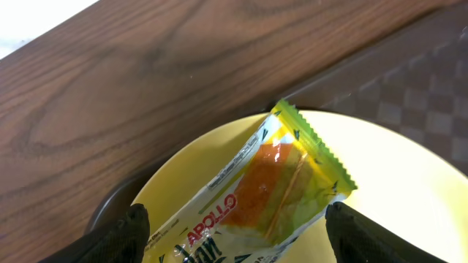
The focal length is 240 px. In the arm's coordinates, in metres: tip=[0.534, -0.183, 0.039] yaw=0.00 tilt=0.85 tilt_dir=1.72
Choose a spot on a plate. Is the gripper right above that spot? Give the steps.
Plate: at (410, 196)
Going straight down, the gripper lands at: (243, 218)
Offset right in the picture ~ 0.081 m
Offset up in the picture ~ 0.010 m
Picture right, in the arm's axes = (cos(yaw), sin(yaw)) = (cos(0.00), sin(0.00)) = (1.000, 0.000)
Picture up, in the arm's axes = (-sin(yaw), cos(yaw)) = (0.000, 1.000)
Move = offset right * picture right + offset up * picture up = 0.081 * (1.000, 0.000) + 0.010 * (0.000, 1.000) = (0.081, 0.010) m
New position = tip + move = (0.534, -0.183) + (0.081, 0.010) = (0.615, -0.173) m
Length of the move = sqrt(0.081**2 + 0.010**2) = 0.082 m
Lined up (within 0.02 m)? 0.082 >= 0.02, so no
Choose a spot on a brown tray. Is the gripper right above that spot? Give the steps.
Brown tray: at (395, 86)
Going straight down, the gripper lands at: (243, 218)
Offset right in the picture ~ 0.093 m
Offset up in the picture ~ 0.076 m
Picture right, in the arm's axes = (cos(yaw), sin(yaw)) = (cos(0.00), sin(0.00)) = (1.000, 0.000)
Picture up, in the arm's axes = (-sin(yaw), cos(yaw)) = (0.000, 1.000)
Move = offset right * picture right + offset up * picture up = 0.093 * (1.000, 0.000) + 0.076 * (0.000, 1.000) = (0.093, 0.076) m
New position = tip + move = (0.534, -0.183) + (0.093, 0.076) = (0.627, -0.107) m
Length of the move = sqrt(0.093**2 + 0.076**2) = 0.120 m
Lined up (within 0.02 m)? 0.120 >= 0.02, so no
